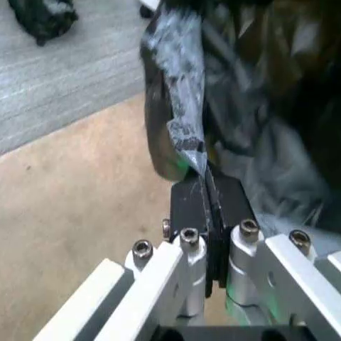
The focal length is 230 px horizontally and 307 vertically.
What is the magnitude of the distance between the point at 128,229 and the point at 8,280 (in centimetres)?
28.3

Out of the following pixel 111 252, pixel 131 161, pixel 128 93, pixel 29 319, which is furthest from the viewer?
pixel 128 93

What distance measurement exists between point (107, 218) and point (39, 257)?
17.3 centimetres

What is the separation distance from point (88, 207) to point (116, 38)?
670 mm

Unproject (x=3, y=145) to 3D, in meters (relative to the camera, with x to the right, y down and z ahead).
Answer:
(-0.486, -0.055, 0.675)

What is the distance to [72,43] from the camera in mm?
964

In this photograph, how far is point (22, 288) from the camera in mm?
516

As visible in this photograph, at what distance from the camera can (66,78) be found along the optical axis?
865 millimetres

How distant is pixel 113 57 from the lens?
0.987 metres

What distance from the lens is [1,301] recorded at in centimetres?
49.6

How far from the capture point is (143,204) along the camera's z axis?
69.5 cm

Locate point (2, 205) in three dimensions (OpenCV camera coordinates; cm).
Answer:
(-42.7, 6.7, 58.8)

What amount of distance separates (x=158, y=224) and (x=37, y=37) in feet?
2.409

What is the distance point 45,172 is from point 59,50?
0.459 m

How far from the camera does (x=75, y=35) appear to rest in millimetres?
990

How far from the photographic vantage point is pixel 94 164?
2.355 ft

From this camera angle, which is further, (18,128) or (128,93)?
(128,93)

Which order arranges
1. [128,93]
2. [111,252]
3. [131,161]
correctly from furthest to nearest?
[128,93], [131,161], [111,252]

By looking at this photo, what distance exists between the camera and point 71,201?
64.1cm

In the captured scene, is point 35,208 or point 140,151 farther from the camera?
point 140,151

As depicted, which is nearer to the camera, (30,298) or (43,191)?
(30,298)

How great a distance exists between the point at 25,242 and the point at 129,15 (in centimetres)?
95.5

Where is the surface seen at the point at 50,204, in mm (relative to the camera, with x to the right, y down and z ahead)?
(-323, 68, 623)
